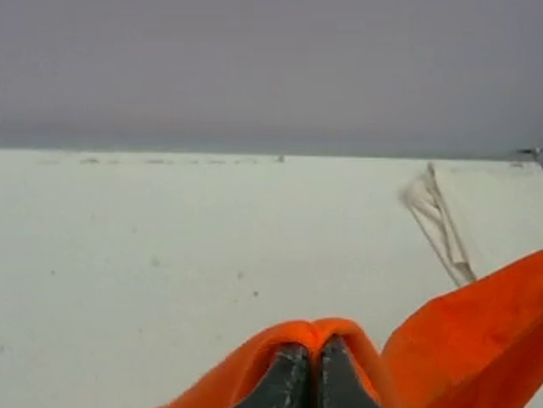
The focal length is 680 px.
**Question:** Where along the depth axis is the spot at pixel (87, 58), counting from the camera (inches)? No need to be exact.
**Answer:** 29 inches.

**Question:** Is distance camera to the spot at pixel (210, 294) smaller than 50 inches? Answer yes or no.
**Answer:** Yes.

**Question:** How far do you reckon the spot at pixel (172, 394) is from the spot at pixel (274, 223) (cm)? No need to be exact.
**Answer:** 25 centimeters.

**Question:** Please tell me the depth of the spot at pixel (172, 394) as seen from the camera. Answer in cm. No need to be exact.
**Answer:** 62 centimeters.

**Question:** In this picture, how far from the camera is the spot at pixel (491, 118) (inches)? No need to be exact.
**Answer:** 39 inches.

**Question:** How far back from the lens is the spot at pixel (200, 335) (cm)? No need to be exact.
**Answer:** 67 centimeters.

